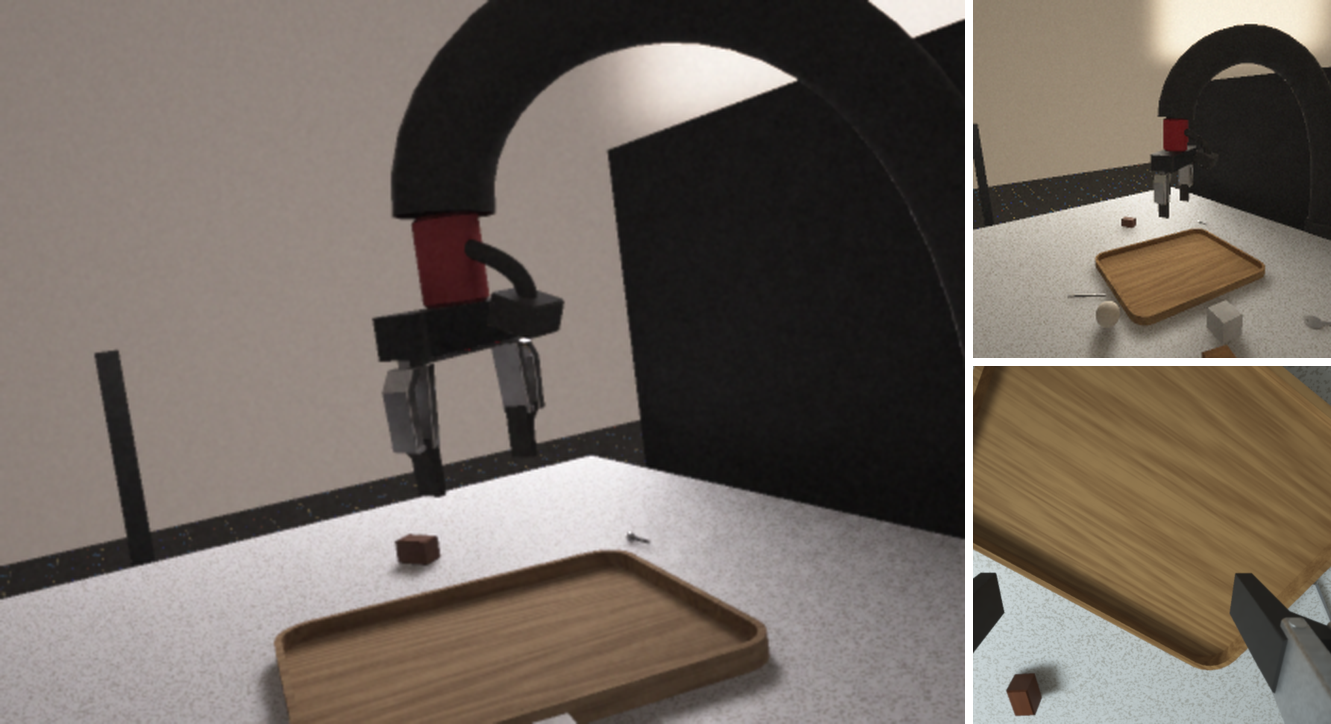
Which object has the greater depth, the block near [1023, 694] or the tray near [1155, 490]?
The block.
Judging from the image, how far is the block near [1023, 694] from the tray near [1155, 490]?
252 mm.
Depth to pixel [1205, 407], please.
210 mm.
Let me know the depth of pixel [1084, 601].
254 mm.
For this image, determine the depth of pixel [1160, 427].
214 mm.
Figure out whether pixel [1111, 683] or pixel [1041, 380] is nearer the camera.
Pixel [1041, 380].
